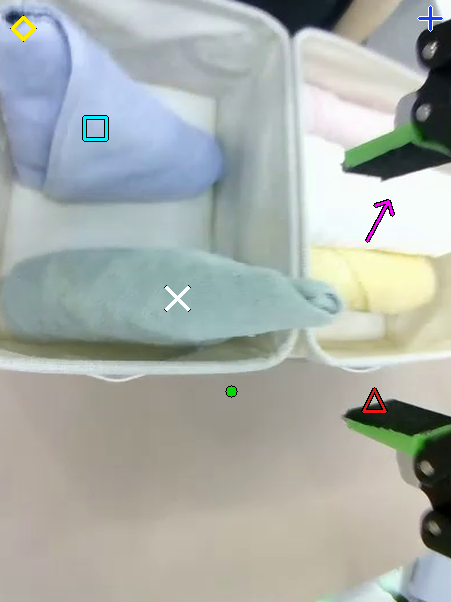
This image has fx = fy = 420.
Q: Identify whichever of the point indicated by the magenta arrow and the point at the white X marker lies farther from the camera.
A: the point indicated by the magenta arrow
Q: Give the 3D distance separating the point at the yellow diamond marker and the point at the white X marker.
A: roughly 17.4 centimetres
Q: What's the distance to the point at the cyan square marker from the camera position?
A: roughly 23.9 centimetres
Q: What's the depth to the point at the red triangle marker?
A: roughly 47.6 centimetres
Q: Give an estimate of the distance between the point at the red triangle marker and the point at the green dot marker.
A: roughly 19.3 centimetres
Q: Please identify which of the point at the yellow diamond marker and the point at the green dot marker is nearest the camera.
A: the point at the yellow diamond marker
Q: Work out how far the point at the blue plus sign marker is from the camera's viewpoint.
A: roughly 70.7 centimetres
